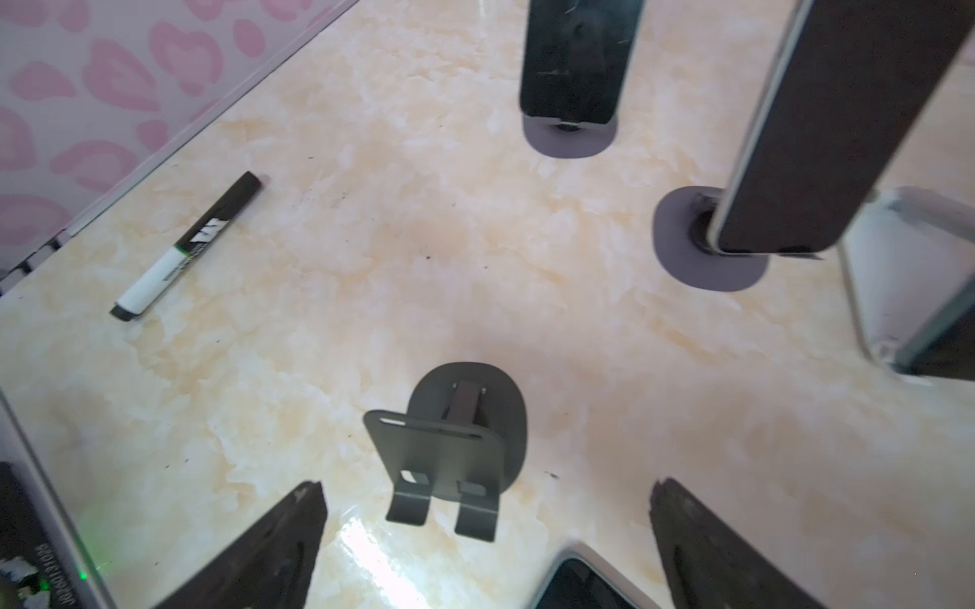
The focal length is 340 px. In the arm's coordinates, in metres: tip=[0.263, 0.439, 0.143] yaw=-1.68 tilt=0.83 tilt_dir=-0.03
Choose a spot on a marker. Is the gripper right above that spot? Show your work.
Marker: pixel (164, 271)
Where the gripper would land: (496, 480)
Offset right in the picture: about -0.265 m
Offset up in the picture: about 0.131 m
Picture right, in the arm's axes = (cos(yaw), sin(yaw)) = (cos(-1.68), sin(-1.68)) = (-0.109, -0.994)
Picture up, in the arm's axes = (-sin(yaw), cos(yaw)) = (0.994, -0.109)
Move = offset right * picture right + offset up * picture up = -0.265 * (-0.109, -0.994) + 0.131 * (0.994, -0.109) = (0.159, 0.249) m
Goal = tip + move = (0.263, 0.439) + (0.159, 0.249) = (0.422, 0.688) m
Length of the move = sqrt(0.159^2 + 0.249^2) = 0.295 m
Lined up (within 0.02 m)? 0.295 >= 0.02, so no
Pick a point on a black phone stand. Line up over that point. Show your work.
Black phone stand: pixel (452, 447)
Where the gripper would land: (496, 480)
Offset right in the picture: about -0.017 m
Offset up in the picture: about 0.013 m
Picture right, in the arm's axes = (cos(yaw), sin(yaw)) = (cos(-1.68), sin(-1.68)) = (-0.109, -0.994)
Picture up, in the arm's axes = (-sin(yaw), cos(yaw)) = (0.994, -0.109)
Move = offset right * picture right + offset up * picture up = -0.017 * (-0.109, -0.994) + 0.013 * (0.994, -0.109) = (0.015, 0.015) m
Goal = tip + move = (0.263, 0.439) + (0.015, 0.015) = (0.278, 0.454) m
Length of the move = sqrt(0.015^2 + 0.015^2) = 0.021 m
Lined up before the move (within 0.02 m)? 0.021 >= 0.02, so no
